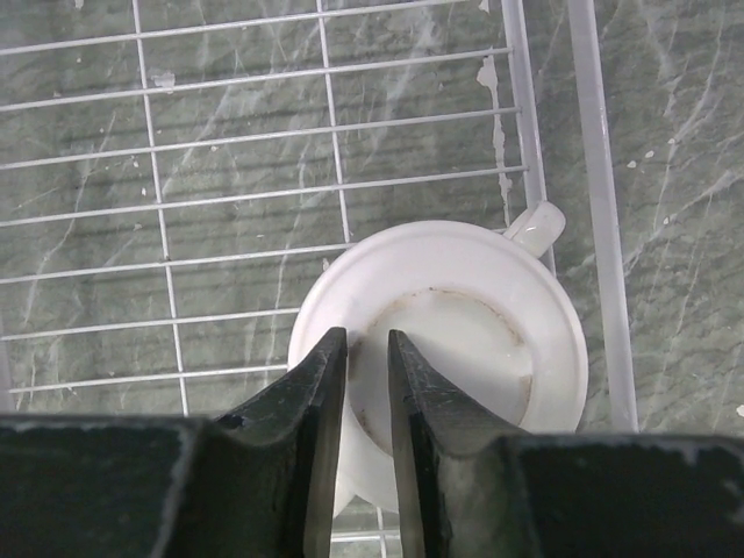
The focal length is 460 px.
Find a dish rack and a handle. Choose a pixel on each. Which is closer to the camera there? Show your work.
Dish rack: pixel (365, 528), depth ≈ 25.2 cm
Handle: pixel (538, 227), depth ≈ 16.4 cm
Depths: 16.4 < 25.2
Closer to the camera: handle
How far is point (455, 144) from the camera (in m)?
0.246
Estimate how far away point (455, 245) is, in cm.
15.2
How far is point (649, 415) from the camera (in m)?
0.244
